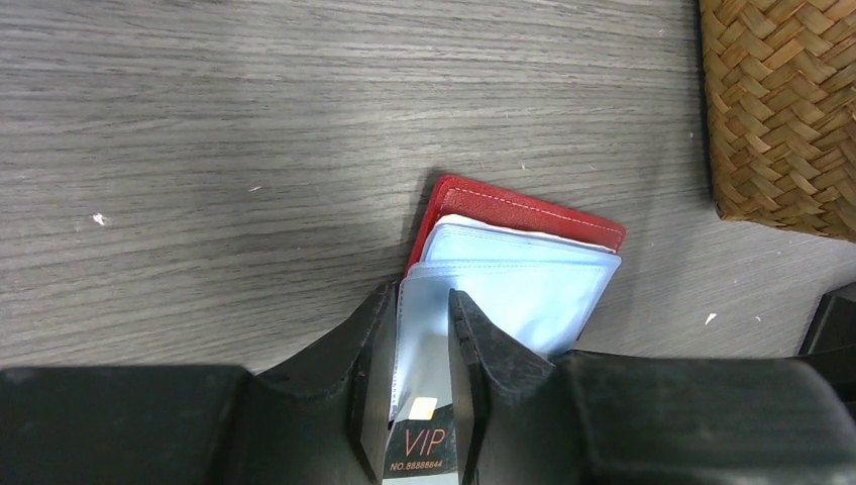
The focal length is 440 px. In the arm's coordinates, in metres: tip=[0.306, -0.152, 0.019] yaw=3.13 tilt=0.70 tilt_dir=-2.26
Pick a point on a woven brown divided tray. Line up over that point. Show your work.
Woven brown divided tray: pixel (779, 42)
Where the gripper would land: (418, 297)
Offset right in the picture ~ 0.125 m
Offset up in the picture ~ 0.082 m
Picture right, in the arm's axes = (cos(yaw), sin(yaw)) = (cos(3.13), sin(3.13)) = (-1.000, 0.012)
Picture up, in the arm's axes = (-sin(yaw), cos(yaw)) = (-0.012, -1.000)
Move = offset right * picture right + offset up * picture up = 0.125 * (-1.000, 0.012) + 0.082 * (-0.012, -1.000) = (-0.126, -0.081) m
New position = tip + move = (0.306, -0.152) + (-0.126, -0.081) = (0.180, -0.233) m
Distance to move = sqrt((-0.126)**2 + (-0.081)**2) = 0.150 m
Lined up before the move (within 0.02 m)? 0.150 >= 0.02, so no
